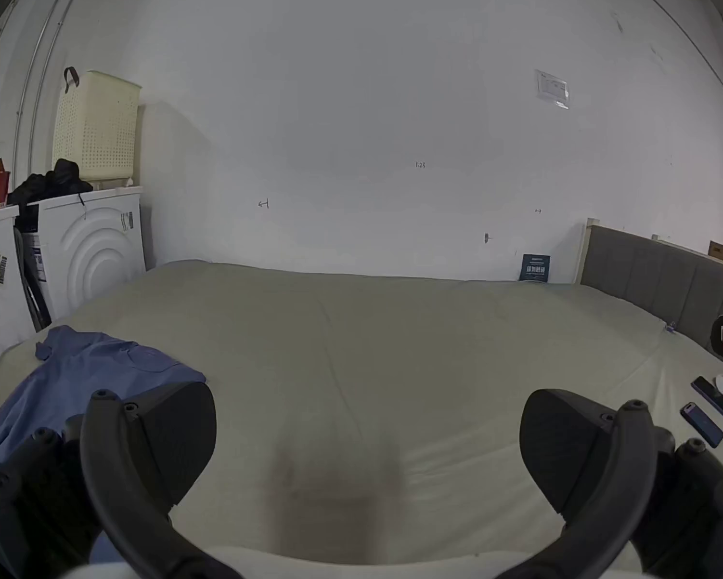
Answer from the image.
<question>Depth of the point at 412,243 from the viewer? No need to be exact.</question>
<answer>113 cm or so.</answer>
<question>does the point at 495,220 sit closer to the lens than the point at 284,351 does</question>
<answer>nope</answer>
<question>Report the depth value at the point at 165,182. No need to be exact.</question>
<answer>Roughly 100 cm from the viewpoint.</answer>
<question>I need to know which of the point at 353,493 and the point at 259,451 is farther from the camera.</question>
<answer>The point at 259,451, it's more distant.</answer>
<question>What's the depth to the point at 518,209? No need to be exact.</question>
<answer>Maybe 108 cm.</answer>
<question>So how far is the point at 353,493 from the point at 165,182? No need to be exact.</question>
<answer>Close to 138 cm.</answer>
<question>The point at 259,451 from the point at 495,220, distance? No need to be exact.</question>
<answer>About 119 cm apart.</answer>
